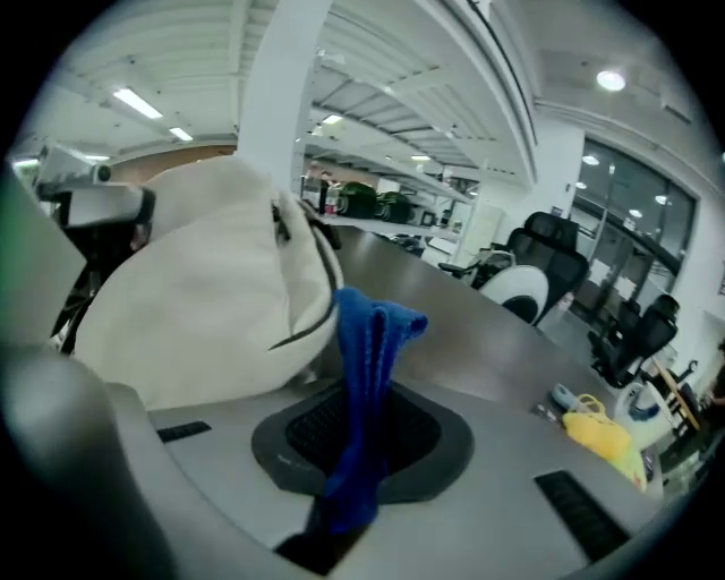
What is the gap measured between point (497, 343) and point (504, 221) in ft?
17.08

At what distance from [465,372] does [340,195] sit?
1.19 meters

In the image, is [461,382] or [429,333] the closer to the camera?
[461,382]

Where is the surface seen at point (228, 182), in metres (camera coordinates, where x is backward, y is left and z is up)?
(-0.130, 0.143, 0.112)

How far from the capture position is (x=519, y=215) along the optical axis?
3.27 m

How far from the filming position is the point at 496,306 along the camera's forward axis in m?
0.32

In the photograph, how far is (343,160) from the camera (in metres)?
1.07

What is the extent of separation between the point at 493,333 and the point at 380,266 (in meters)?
0.26

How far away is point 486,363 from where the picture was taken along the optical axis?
0.18m

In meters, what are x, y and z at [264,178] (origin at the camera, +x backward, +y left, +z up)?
(-0.161, 0.119, 0.132)

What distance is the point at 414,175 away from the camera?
3.386 feet

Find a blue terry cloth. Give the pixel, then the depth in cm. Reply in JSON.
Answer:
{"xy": [368, 364], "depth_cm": 9.2}

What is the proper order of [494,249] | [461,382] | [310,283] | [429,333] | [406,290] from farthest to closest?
[494,249] > [406,290] > [429,333] > [461,382] > [310,283]

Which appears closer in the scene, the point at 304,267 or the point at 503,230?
the point at 304,267

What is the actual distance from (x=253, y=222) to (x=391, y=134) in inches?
73.49

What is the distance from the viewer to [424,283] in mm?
348

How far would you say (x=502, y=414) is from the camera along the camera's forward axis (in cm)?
12.9

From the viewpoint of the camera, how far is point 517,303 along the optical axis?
49.8 centimetres
